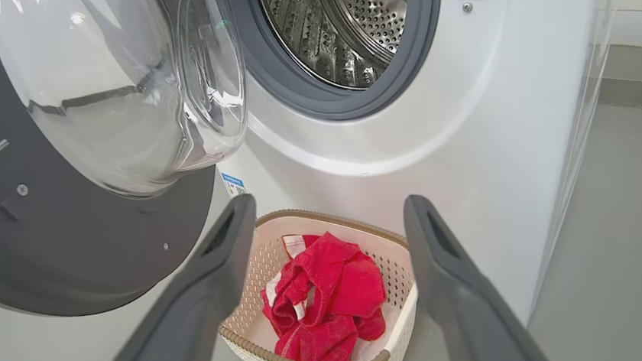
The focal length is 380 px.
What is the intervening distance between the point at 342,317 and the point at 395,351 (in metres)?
0.099

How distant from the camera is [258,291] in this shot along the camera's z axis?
662 millimetres

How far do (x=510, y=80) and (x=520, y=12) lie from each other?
63mm

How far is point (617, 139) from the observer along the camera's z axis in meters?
0.928

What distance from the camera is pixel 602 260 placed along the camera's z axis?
0.661 metres

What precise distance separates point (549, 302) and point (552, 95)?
413mm

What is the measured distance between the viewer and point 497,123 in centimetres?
39.5

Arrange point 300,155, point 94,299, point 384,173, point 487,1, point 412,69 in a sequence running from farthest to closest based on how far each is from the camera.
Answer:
point 300,155
point 384,173
point 412,69
point 487,1
point 94,299

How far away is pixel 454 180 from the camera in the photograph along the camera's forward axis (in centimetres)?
46.8

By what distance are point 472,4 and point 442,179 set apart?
0.203m

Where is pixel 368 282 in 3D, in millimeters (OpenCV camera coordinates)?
(68, 150, 556)

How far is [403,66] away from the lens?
0.444 m

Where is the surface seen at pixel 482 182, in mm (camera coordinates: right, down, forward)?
(189, 3, 444)

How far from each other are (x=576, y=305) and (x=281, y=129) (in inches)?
22.07

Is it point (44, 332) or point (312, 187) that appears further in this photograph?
point (44, 332)

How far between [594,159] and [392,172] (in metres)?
0.650

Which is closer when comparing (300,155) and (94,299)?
(94,299)

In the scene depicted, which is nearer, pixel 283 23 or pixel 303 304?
pixel 303 304

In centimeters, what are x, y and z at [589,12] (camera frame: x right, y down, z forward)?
(21.9, -13.7, 30.2)

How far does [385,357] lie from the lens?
16.97 inches

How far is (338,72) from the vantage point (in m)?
0.652

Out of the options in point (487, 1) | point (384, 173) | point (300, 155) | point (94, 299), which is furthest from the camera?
point (300, 155)

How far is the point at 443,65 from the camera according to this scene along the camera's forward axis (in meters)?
0.418
